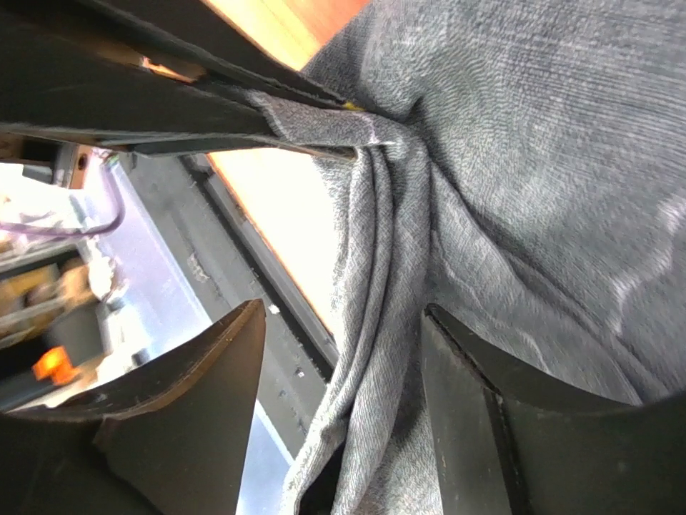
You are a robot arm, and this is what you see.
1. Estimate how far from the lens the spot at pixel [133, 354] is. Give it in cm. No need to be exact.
77
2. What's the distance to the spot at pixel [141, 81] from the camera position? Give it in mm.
104
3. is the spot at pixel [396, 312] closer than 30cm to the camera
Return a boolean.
true
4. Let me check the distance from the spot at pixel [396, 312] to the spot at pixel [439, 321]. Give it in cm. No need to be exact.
3
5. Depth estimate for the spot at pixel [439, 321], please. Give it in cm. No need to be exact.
12
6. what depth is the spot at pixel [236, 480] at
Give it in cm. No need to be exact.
11
